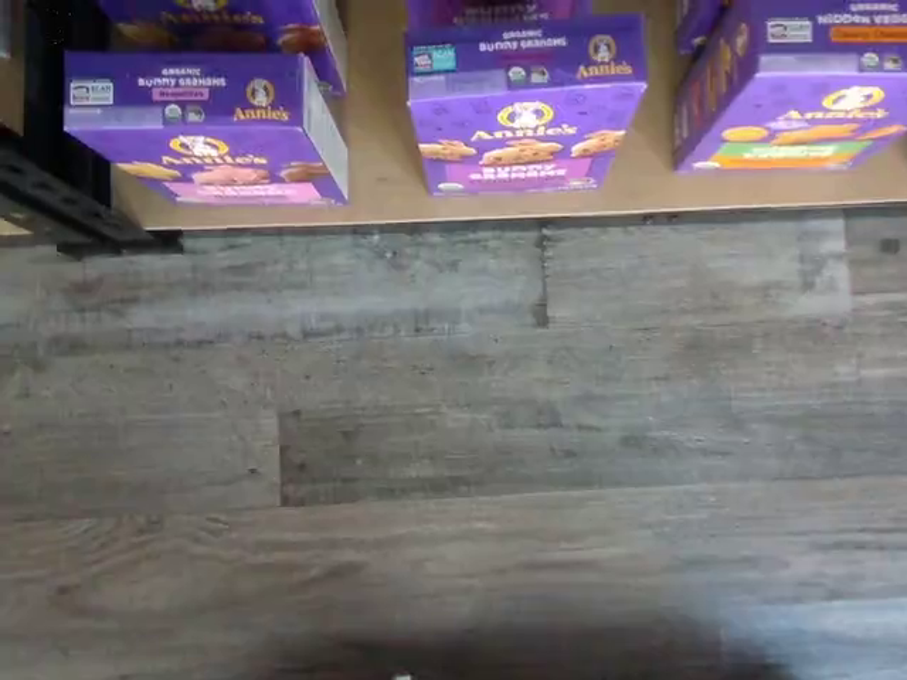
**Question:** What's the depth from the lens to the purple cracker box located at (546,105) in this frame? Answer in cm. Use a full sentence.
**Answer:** The depth at the purple cracker box located at (546,105) is 50.9 cm.

